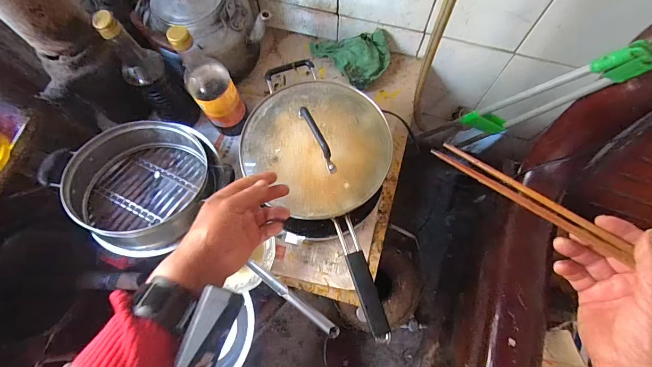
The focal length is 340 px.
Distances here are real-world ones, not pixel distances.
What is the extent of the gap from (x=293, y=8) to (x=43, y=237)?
89.0 centimetres

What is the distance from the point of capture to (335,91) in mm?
630

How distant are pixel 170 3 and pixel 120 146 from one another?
302 millimetres

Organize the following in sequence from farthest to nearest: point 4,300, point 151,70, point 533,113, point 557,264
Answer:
point 4,300 → point 533,113 → point 151,70 → point 557,264

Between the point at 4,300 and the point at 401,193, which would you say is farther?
the point at 401,193

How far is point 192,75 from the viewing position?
24.39 inches

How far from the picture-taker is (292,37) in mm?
908

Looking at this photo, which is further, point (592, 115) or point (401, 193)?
point (401, 193)

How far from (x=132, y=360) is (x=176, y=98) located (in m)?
0.605

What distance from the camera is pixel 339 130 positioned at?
0.587m

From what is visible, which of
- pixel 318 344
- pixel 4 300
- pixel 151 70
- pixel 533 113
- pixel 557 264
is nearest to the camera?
pixel 557 264

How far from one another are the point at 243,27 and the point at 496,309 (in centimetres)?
78.9

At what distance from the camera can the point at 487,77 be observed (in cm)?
86.7

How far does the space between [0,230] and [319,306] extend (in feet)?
3.011

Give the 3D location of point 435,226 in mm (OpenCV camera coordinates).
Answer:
(400, 159, 1229)

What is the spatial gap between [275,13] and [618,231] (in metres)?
0.819

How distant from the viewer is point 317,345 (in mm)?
1131

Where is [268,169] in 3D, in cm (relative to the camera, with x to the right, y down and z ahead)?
(-9.6, -2.4, 56.6)

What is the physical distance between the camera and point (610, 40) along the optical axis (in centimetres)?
63.3

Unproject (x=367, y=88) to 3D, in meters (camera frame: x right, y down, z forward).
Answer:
(0.098, -0.226, 0.795)

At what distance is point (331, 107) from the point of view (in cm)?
60.6

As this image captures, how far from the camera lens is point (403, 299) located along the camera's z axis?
0.814m

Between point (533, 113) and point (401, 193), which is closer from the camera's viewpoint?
point (533, 113)
